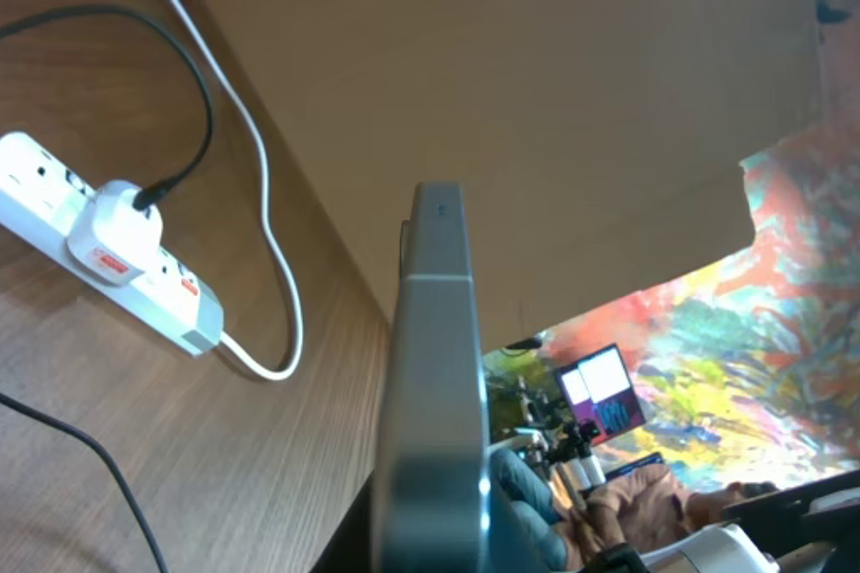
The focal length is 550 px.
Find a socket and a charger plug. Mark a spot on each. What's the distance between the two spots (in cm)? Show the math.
Socket: at (17, 183), depth ≈ 33.0 cm
Charger plug: at (115, 236), depth ≈ 34.8 cm
Gap across the image ≈ 5.8 cm
Depth gap = 34.8 − 33.0 = 1.8 cm
Straight-line distance = √(gap across the image² + depth gap²) = √(5.8² + 1.8²) = 6.1 cm
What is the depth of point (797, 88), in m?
0.843
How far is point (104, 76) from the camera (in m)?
0.497
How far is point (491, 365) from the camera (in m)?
2.713
